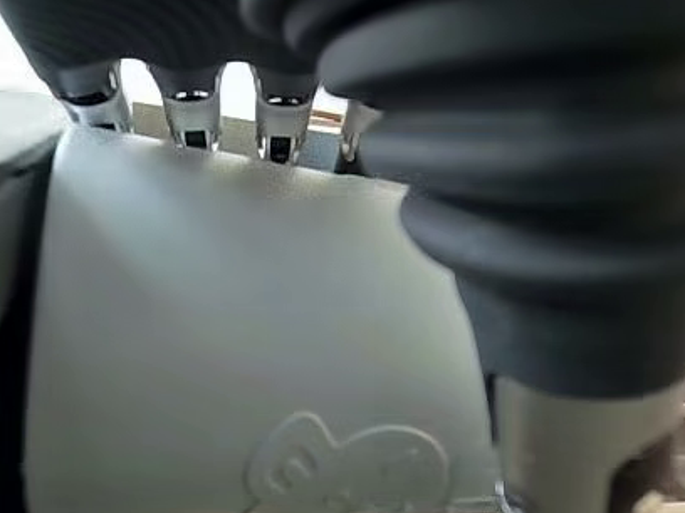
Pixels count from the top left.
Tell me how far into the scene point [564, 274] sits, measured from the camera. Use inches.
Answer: 2.6
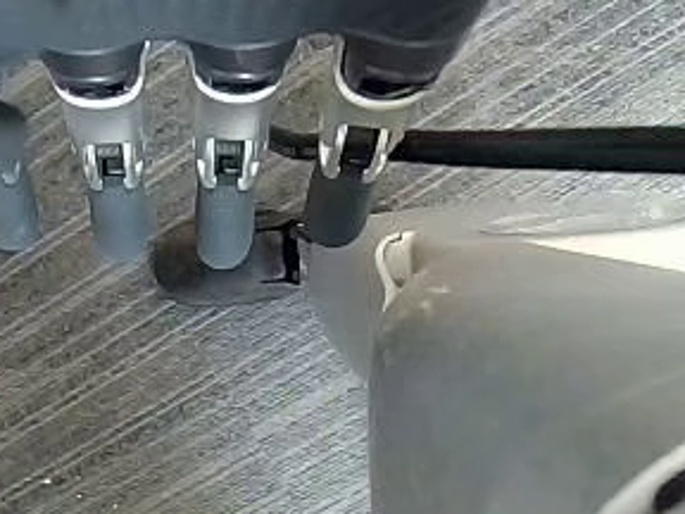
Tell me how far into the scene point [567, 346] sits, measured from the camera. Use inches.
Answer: 6.7
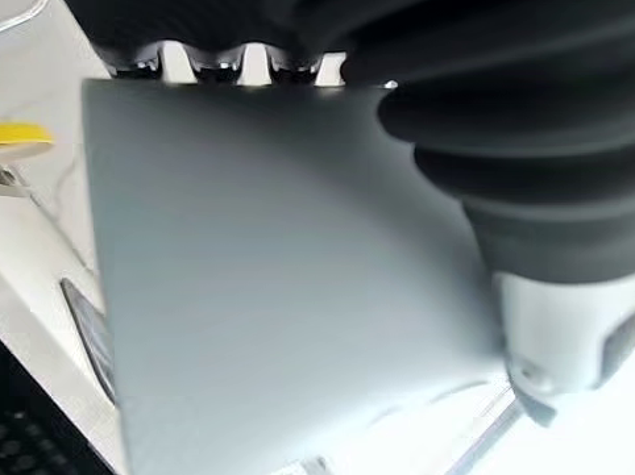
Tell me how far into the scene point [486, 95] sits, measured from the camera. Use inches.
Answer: 2.3
